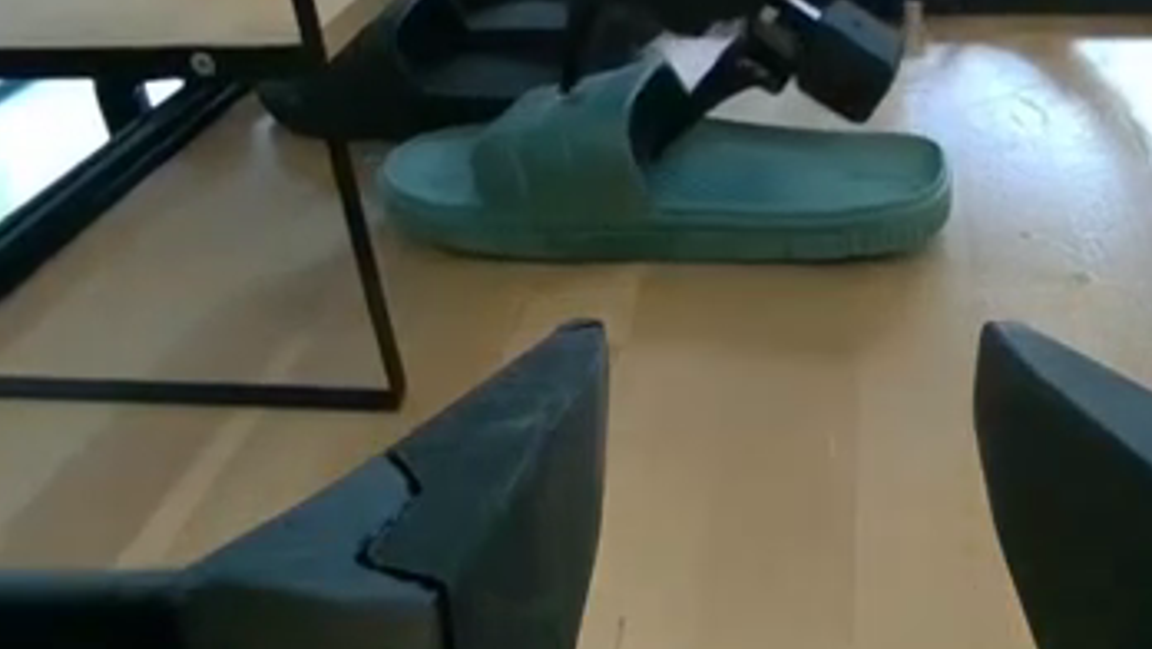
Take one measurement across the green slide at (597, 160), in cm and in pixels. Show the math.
Real span ≈ 26.0 cm
Endpoints: (388, 160), (941, 160)
Apparent span = 941 − 388 = 553 px
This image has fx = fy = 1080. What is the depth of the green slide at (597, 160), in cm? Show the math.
Distance from the camera = focal length × real span / apparent span = 1080 × 26.0 / 553 = 50.8 cm
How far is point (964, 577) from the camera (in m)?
0.317
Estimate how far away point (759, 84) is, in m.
0.448
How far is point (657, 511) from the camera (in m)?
0.347
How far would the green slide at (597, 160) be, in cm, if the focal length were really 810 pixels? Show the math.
Distance from the camera = focal length × real span / apparent span = 810 × 26.0 / 553 = 38.1 cm
